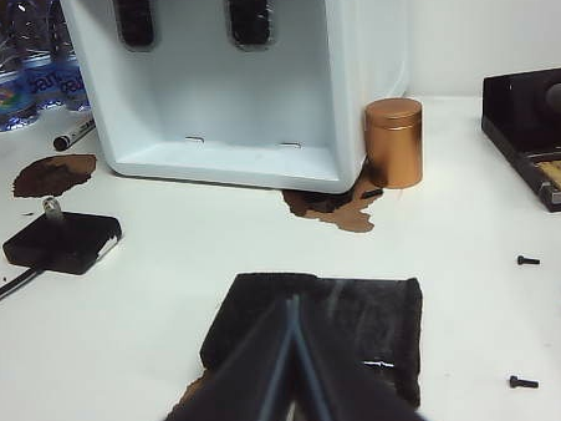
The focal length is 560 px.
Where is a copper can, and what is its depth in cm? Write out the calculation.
Pixel: (392, 117)
Opposite edges: (393, 99), (393, 187)
Size in the image = 187 - 99 = 88 px
True size ≈ 7.4 cm
Distance = focal length × true size / size in the image = 560 × 7.4 / 88 = 47.1 cm
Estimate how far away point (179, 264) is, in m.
0.409
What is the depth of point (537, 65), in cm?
62.9
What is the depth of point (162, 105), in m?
0.542
